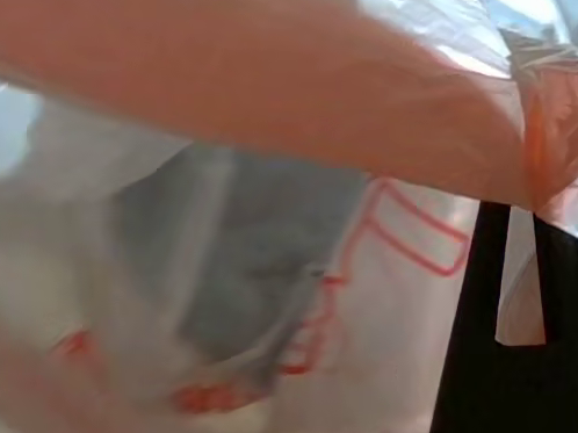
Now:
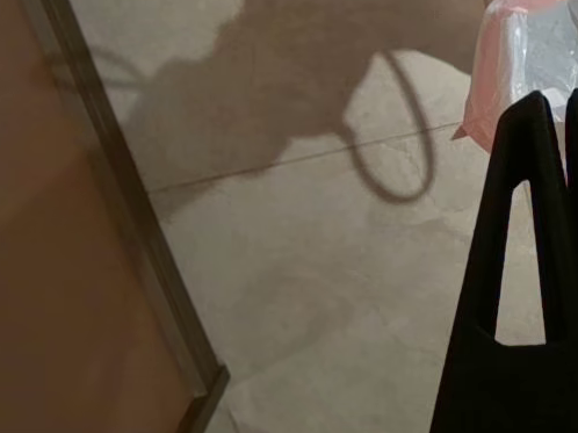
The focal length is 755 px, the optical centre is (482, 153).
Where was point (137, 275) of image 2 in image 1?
out of view
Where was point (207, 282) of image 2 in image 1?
out of view
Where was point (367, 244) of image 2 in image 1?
out of view
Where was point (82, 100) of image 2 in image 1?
out of view
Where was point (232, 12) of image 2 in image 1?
out of view
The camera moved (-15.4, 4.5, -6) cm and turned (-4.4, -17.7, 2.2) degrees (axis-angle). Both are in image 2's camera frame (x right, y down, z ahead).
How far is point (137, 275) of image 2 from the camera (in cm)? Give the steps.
Same point in image 1: out of view, so can't triangulate
Depth ≈ 58.3 cm
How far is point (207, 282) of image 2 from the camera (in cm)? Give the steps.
Same point in image 1: out of view, so can't triangulate
Depth ≈ 64.8 cm
